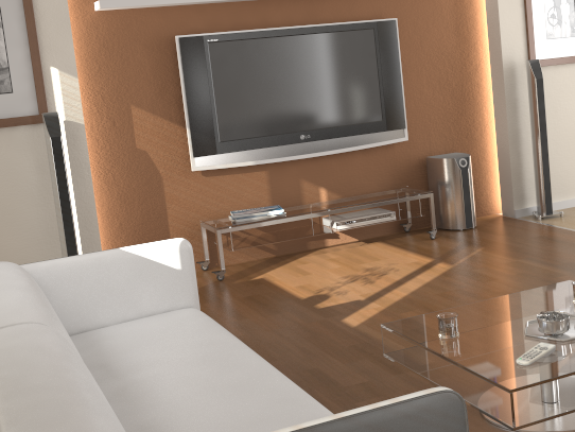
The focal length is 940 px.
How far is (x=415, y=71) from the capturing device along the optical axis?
22.3 feet

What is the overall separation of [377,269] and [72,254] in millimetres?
1812

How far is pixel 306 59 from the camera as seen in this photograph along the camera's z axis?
640 cm

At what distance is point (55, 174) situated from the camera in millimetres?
5560

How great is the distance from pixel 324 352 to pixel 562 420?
137 cm

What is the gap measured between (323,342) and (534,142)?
2997 mm

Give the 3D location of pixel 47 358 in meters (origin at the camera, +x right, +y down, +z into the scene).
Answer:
(-0.56, 0.33, 2.30)

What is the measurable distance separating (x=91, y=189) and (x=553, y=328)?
344 centimetres

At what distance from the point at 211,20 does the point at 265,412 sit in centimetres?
405

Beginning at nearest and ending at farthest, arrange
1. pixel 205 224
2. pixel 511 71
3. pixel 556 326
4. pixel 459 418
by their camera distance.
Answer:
pixel 459 418, pixel 556 326, pixel 205 224, pixel 511 71

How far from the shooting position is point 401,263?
5.91m

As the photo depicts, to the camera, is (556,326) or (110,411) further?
(556,326)

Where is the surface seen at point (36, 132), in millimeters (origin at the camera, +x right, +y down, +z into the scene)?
(-1469, -498, 5719)

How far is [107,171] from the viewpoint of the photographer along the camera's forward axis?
6139mm

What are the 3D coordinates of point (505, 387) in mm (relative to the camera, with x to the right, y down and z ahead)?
(658, 520, 2817)

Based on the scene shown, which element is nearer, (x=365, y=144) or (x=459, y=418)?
(x=459, y=418)

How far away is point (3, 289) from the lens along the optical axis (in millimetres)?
3118

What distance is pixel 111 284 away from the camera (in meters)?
3.83

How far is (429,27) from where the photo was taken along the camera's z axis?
6.80 metres

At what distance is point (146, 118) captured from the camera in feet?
20.3

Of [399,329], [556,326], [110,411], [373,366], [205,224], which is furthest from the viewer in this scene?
[205,224]

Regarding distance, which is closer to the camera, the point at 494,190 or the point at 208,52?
the point at 208,52

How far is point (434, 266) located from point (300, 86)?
160 centimetres
